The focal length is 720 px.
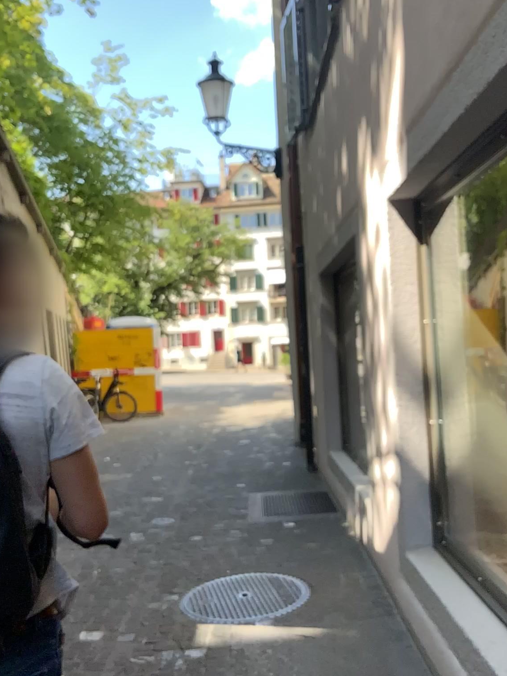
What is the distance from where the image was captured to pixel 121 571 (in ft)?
15.3

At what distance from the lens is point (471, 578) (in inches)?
111

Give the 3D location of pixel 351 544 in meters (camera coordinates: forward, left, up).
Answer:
(4.92, -0.67, -1.42)

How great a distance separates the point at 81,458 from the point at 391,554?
285 cm

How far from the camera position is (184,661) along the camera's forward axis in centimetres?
323

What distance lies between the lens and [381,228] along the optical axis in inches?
142

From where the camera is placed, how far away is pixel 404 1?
286 centimetres

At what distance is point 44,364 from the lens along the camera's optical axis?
1.42 meters

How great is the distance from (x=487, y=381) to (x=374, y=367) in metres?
1.38

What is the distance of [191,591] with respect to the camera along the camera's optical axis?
13.5ft

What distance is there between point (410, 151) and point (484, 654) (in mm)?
1820

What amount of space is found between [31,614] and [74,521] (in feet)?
0.58

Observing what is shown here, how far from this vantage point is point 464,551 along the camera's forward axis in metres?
3.06

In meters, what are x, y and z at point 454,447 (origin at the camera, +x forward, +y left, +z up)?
(3.24, -0.91, -0.50)

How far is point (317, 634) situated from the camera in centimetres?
340

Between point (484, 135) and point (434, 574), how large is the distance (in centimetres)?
179

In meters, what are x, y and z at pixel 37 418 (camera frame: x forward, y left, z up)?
(1.35, 0.40, -0.15)
